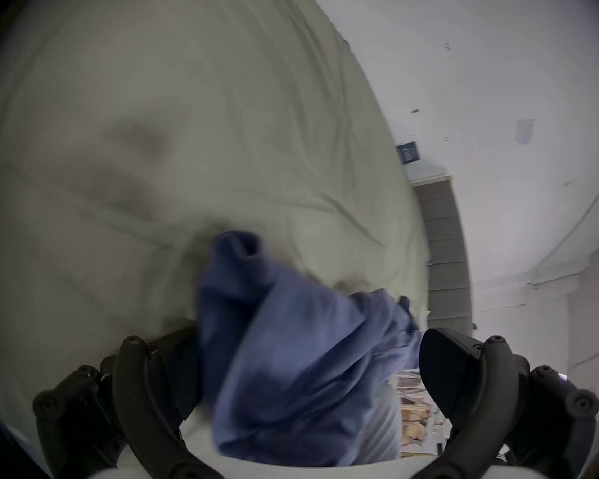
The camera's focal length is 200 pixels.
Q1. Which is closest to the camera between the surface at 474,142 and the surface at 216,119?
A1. the surface at 216,119

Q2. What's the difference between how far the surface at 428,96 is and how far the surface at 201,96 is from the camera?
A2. 689 millimeters

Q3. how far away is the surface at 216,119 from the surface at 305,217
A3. 100 millimeters

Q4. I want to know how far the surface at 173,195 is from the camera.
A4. 78 millimeters

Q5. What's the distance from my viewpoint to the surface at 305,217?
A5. 166 millimeters

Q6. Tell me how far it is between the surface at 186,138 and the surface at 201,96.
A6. 30 millimeters

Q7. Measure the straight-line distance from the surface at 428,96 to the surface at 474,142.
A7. 506 millimeters

